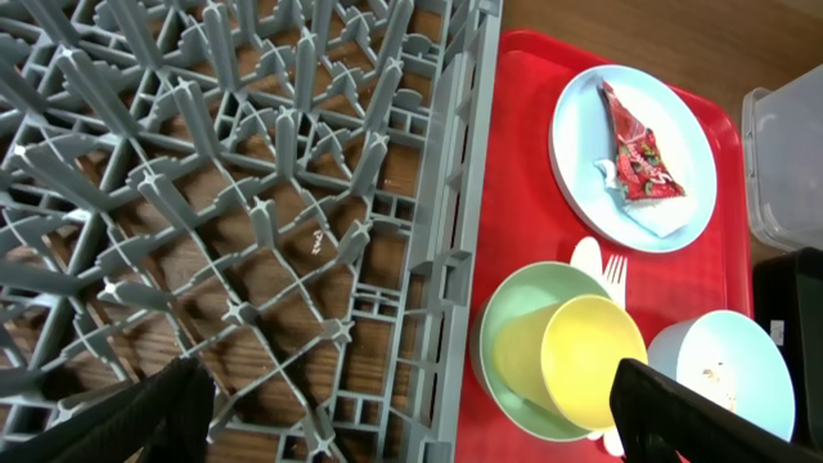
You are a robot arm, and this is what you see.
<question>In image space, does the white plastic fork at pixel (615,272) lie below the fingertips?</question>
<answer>no</answer>
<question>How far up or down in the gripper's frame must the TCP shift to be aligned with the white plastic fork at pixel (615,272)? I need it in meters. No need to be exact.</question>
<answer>down 0.12m</answer>
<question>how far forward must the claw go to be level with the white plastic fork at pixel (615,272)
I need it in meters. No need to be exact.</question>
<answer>about 0.24m</answer>
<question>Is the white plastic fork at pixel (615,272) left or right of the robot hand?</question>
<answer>right</answer>
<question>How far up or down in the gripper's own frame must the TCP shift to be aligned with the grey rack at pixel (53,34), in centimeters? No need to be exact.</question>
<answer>up 7cm</answer>
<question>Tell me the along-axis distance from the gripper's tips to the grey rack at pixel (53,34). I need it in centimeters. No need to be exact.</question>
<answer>about 22cm</answer>
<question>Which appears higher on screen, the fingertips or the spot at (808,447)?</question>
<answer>the fingertips</answer>
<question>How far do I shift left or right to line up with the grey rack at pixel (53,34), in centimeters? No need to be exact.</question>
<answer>left 23cm</answer>
